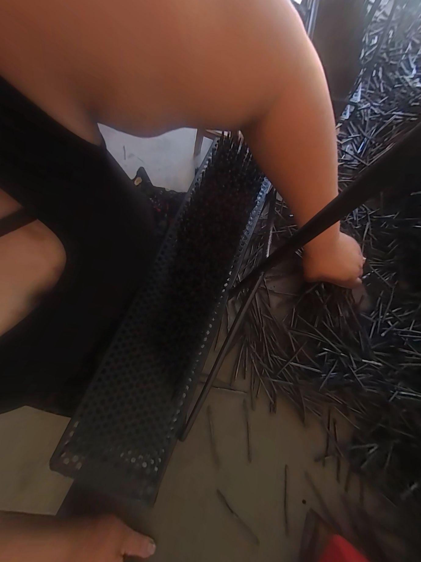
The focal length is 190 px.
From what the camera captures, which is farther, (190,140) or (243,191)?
(190,140)

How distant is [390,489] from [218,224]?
0.54m

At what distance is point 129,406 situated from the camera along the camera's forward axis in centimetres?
27.0

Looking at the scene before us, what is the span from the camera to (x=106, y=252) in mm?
304

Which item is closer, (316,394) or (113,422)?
(113,422)

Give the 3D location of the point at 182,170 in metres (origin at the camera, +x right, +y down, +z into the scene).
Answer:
(-0.160, -0.627, 1.063)

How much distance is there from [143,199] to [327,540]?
0.63m

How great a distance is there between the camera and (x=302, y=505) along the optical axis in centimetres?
31.8

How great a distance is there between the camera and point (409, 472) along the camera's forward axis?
0.31 m

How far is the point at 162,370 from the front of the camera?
0.938 ft

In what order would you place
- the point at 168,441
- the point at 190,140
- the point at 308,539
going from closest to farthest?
1. the point at 168,441
2. the point at 308,539
3. the point at 190,140

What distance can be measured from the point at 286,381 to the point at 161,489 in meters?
0.29

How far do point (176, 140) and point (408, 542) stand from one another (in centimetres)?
149.7

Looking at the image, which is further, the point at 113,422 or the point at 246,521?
the point at 246,521

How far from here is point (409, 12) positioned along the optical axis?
60.7 cm

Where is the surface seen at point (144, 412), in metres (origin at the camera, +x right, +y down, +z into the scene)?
(-0.095, 0.188, 0.267)

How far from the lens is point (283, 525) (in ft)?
1.00

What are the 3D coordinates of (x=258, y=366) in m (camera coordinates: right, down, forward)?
(0.093, 0.165, 0.362)

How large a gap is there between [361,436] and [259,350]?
227 mm

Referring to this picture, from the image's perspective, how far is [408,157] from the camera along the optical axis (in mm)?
409

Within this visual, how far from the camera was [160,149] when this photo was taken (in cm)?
103.6

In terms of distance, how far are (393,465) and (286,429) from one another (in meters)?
0.19

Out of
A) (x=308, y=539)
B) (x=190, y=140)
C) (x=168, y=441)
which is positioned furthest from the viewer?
(x=190, y=140)
